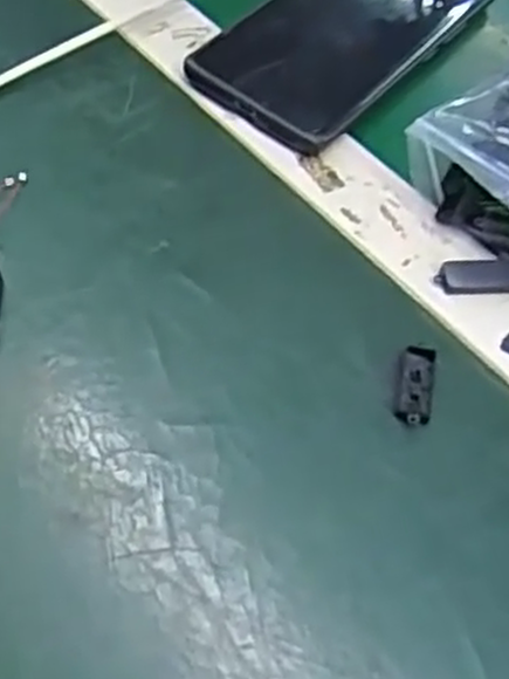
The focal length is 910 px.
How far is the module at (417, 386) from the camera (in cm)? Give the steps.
Opposite edges: (418, 346), (409, 426)
True size ≈ 2.8 cm
Apparent size = sqrt((418 - 409)^2 + (426 - 346)^2) = 81 px
Distance from the camera = focal length * true size / apparent size = 910 * 2.8 / 81 = 31.5 cm
